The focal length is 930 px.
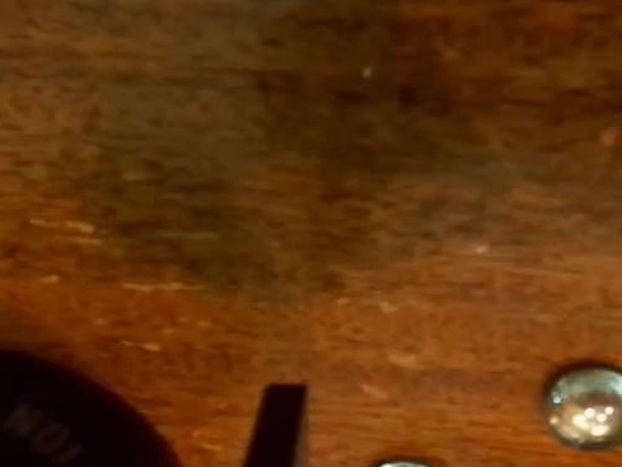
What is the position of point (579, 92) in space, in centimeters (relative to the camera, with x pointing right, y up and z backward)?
(4.2, 2.2, -14.6)

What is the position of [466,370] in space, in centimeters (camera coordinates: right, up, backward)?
(3.0, -2.6, -17.6)

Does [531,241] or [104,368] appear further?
[104,368]

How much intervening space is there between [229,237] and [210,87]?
0.03m

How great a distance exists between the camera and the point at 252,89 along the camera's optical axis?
15.4 centimetres

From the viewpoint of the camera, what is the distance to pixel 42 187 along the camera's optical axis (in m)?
0.17

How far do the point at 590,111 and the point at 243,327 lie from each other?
0.07 metres

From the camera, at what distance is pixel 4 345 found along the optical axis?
7.50 inches

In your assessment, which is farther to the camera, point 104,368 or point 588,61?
point 104,368

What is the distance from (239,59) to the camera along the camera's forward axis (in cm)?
15.2

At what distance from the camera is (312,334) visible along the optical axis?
17.7 centimetres

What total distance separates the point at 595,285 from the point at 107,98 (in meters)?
0.09

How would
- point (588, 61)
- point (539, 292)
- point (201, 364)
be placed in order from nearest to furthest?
point (588, 61), point (539, 292), point (201, 364)

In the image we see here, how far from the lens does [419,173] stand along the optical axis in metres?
0.16

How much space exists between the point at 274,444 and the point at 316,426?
0.06 m

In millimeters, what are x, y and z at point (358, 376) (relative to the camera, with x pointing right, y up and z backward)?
(9, -28, -181)

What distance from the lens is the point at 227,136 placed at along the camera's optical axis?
15.9 centimetres

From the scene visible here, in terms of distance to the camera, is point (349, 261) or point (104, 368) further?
point (104, 368)

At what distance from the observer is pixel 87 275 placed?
0.18 m

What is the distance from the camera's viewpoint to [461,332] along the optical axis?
0.564 feet

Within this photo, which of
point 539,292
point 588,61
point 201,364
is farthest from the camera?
point 201,364

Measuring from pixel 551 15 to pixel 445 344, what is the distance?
6.3 cm

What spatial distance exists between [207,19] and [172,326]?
2.40 inches
